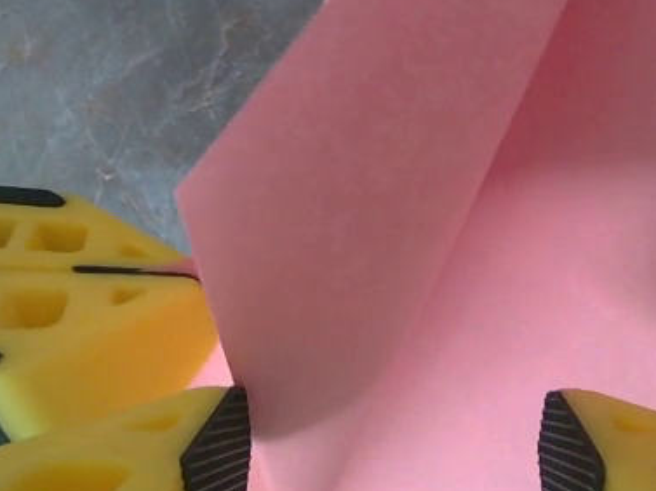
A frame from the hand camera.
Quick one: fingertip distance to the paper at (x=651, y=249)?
about 46 millimeters

